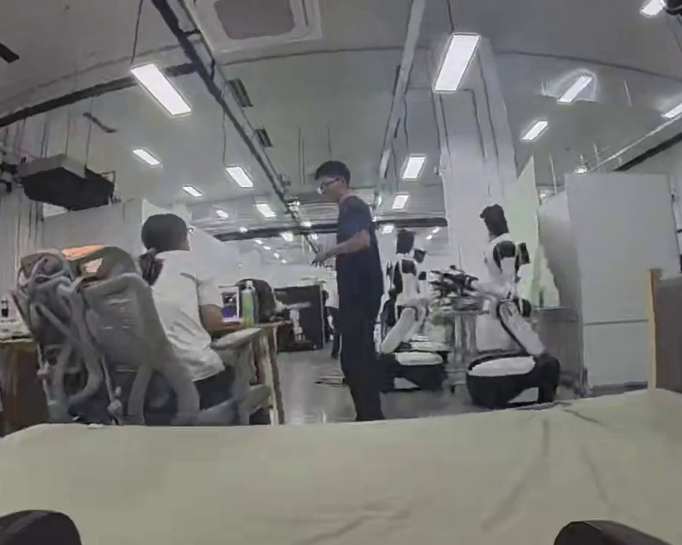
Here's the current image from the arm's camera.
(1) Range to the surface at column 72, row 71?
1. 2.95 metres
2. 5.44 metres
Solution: 2. 5.44 metres
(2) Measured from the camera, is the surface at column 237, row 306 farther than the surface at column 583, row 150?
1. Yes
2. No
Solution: 2. No
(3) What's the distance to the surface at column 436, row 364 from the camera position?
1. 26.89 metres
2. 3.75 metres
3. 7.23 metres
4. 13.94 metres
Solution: 2. 3.75 metres
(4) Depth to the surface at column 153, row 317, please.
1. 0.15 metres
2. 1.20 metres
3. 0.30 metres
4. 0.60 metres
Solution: 2. 1.20 metres
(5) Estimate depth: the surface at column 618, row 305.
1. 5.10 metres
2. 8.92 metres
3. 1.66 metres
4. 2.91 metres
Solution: 4. 2.91 metres
